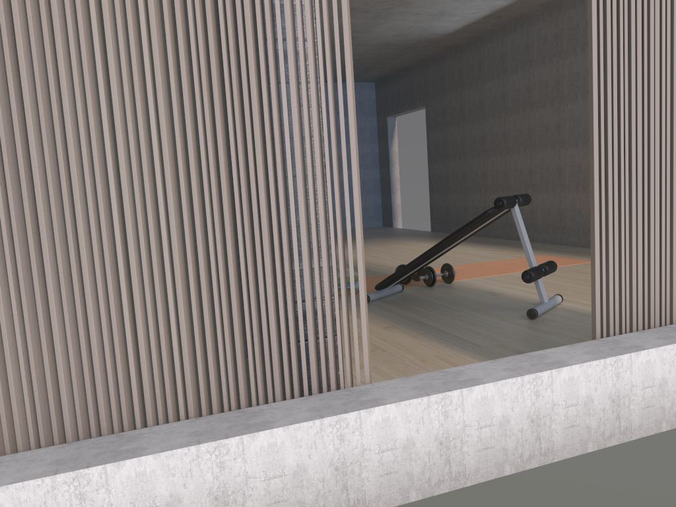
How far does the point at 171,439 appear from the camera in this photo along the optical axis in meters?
1.53

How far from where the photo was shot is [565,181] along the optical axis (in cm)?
675

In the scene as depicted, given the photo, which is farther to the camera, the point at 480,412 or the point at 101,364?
the point at 480,412

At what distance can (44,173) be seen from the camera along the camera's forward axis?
151cm

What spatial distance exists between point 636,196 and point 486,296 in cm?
216

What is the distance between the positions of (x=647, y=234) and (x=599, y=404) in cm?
73

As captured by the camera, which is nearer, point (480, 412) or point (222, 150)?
point (222, 150)

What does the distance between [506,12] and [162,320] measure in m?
6.59

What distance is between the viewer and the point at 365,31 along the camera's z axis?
7352 millimetres

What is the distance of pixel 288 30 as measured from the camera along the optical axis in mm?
1684

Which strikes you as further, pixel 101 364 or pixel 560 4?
pixel 560 4

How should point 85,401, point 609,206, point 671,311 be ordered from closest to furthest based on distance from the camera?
point 85,401 → point 609,206 → point 671,311

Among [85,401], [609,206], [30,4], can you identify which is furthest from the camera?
[609,206]

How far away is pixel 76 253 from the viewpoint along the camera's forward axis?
1548mm

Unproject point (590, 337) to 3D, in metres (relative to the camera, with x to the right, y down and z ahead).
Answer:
(1.34, 0.45, 3.10)

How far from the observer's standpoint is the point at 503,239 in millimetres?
7937

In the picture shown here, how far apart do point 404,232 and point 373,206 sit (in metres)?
1.70

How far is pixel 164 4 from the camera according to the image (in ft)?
5.12

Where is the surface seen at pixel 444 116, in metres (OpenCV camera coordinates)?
(1.64, -2.11, 9.02)

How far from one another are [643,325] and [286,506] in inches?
61.6

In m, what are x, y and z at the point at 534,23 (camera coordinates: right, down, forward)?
(2.34, -2.74, 6.96)

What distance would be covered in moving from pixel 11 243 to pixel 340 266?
90cm

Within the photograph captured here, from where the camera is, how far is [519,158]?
7471 mm
